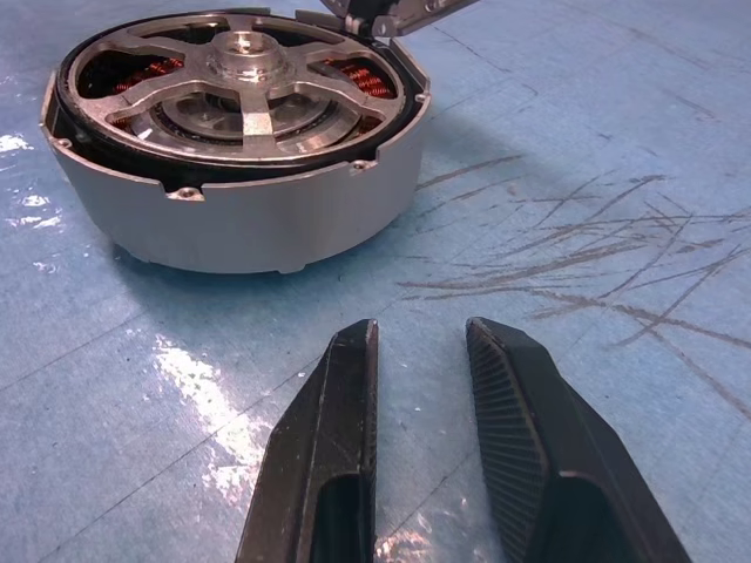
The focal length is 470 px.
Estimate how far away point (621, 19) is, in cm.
24.4
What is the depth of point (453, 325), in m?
0.114
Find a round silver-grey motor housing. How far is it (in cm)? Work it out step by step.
Position in the image: (236, 141)
Edge pixels: (49, 141), (423, 141)
Apparent size = 423 - 49 = 374 px
True size: about 8.3 cm
Depth = focal length * true size / apparent size = 470 * 8.3 / 374 = 10.4 cm
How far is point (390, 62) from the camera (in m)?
0.129
